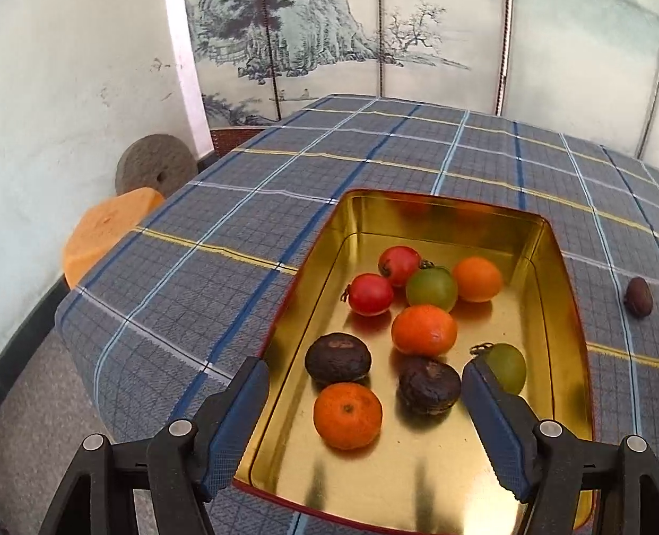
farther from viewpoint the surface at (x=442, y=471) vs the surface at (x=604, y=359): The surface at (x=604, y=359).
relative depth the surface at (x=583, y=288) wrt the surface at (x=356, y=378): 1.9 inches.
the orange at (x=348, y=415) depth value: 6.0 inches.
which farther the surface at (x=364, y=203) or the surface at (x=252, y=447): The surface at (x=364, y=203).
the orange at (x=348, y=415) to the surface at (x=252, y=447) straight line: 2.6 inches.
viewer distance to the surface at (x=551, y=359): 7.0 inches.
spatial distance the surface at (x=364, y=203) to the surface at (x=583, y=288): 8.4 inches.
